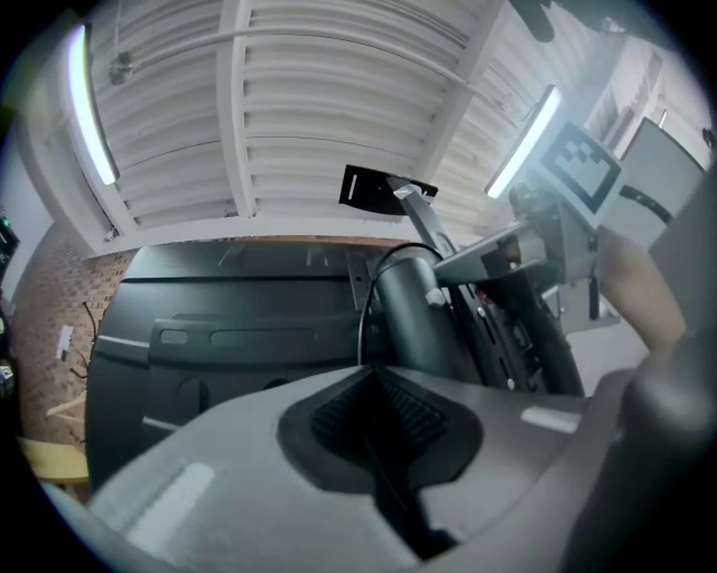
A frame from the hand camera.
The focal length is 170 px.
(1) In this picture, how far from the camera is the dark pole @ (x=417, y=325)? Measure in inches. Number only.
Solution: 4.6
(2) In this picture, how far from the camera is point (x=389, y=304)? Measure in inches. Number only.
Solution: 5.1
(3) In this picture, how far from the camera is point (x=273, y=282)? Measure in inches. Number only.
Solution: 9.0
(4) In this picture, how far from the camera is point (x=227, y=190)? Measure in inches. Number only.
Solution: 43.2
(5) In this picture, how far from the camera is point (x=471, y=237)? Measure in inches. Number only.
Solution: 73.9
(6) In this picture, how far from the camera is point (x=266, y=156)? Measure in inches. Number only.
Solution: 38.5
